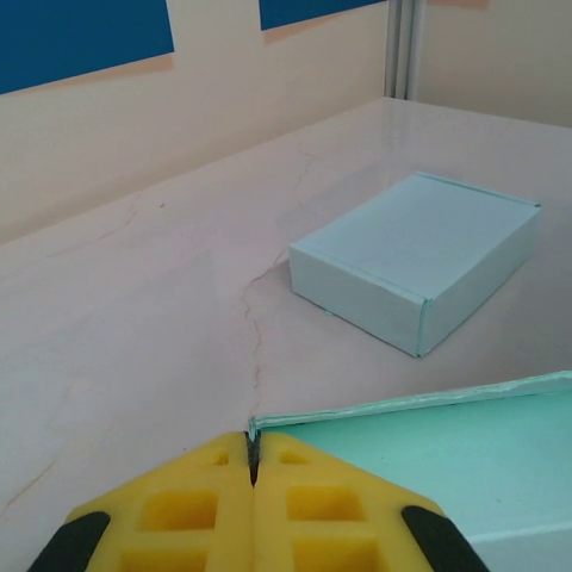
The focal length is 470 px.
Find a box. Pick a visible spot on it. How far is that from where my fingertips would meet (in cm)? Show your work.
Where the fingertips would meet: pixel (256, 459), depth ≈ 9.4 cm
Box: pixel (410, 262), depth ≈ 28.5 cm
Forward = object depth - fingertip depth = 28.5 - 9.4 = 19.1 cm
Right of the fingertips ≈ 9.7 cm
Down from the fingertips ≈ -4.9 cm
Total distance = √(forward² + right² + down²) = √(19.1² + 9.7² + (-4.9)²) = 22.0 cm
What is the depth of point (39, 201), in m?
0.47
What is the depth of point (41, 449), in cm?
25.2
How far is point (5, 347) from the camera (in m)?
0.33
